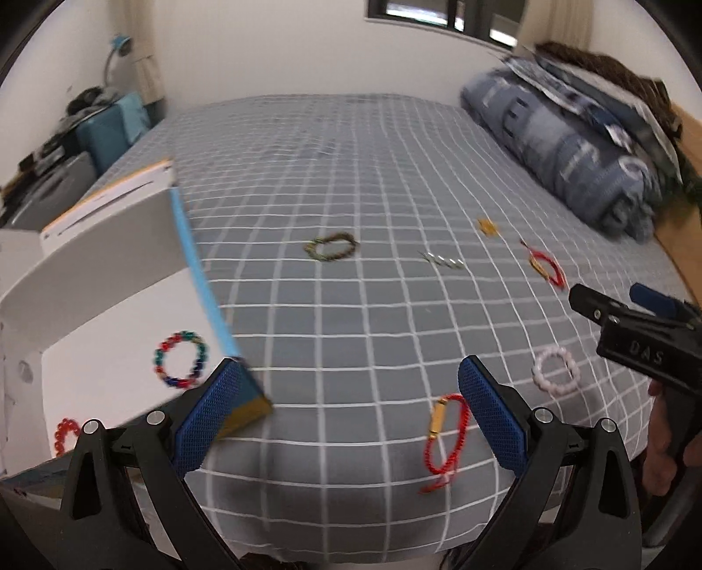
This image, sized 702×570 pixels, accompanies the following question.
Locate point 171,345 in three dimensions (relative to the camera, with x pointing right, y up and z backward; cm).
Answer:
(-19.0, -6.1, -23.8)

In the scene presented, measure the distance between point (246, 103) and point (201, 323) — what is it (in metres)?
1.041

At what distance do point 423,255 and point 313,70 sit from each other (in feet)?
3.423

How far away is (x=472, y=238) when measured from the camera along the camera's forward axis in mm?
389

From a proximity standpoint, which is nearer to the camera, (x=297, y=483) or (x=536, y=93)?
(x=297, y=483)

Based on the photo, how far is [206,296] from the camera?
15.2 centimetres

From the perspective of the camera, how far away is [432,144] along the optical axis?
2.367 ft

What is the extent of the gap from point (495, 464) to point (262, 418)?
210mm

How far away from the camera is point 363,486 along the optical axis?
0.168m

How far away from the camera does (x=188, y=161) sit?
601mm

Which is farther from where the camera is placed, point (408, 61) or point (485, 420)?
point (408, 61)

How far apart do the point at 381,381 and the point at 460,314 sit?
4.91 inches

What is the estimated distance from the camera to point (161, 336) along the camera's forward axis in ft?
0.806

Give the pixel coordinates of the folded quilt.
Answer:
[566,144]

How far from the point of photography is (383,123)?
795 millimetres

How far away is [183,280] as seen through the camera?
11.73 inches

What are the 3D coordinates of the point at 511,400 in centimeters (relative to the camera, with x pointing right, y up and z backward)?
(5.3, -3.7, -7.1)

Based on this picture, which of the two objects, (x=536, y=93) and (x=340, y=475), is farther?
(x=536, y=93)
